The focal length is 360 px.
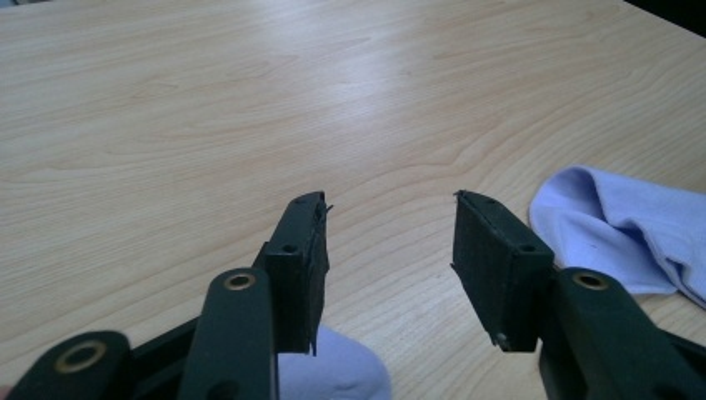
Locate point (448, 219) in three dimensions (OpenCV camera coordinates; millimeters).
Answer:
(55, 11, 208)

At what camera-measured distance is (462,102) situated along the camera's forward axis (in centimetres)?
27.6

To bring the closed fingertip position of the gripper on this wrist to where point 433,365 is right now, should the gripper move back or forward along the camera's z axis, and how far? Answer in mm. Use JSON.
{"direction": "forward", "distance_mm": 46}

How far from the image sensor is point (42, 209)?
0.651 feet

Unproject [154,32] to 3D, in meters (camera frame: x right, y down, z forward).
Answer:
(-0.175, -0.148, 0.315)

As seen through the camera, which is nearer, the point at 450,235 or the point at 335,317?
the point at 335,317

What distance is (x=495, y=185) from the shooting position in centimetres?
22.6

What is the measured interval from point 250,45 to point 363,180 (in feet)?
0.578

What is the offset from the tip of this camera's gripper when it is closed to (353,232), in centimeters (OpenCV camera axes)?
(-0.9, 1.0, 8.6)

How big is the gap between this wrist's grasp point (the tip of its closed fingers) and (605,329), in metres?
0.066

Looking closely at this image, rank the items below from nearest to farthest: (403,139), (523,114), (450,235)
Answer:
(450,235), (403,139), (523,114)

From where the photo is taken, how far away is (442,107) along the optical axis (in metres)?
0.271

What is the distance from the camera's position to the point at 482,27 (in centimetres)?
35.0

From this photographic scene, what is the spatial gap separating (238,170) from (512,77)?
232 mm

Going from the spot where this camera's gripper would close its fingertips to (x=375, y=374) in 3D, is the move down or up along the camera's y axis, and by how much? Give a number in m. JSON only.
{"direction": "down", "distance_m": 0.065}

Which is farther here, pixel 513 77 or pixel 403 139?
pixel 513 77

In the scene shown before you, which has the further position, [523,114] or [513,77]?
[513,77]

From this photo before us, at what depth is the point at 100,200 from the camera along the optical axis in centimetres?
20.4

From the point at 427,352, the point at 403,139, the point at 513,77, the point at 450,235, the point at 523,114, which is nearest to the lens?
the point at 427,352

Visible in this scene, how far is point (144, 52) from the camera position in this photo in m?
0.296

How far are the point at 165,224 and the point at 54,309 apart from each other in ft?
0.198

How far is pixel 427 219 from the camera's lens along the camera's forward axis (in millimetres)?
208

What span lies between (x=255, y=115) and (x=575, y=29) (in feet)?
1.075

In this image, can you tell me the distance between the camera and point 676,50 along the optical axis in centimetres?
33.9

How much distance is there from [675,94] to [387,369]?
329mm

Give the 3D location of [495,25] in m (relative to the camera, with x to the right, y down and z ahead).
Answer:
(0.140, -0.171, 0.353)

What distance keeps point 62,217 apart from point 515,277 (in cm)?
22.8
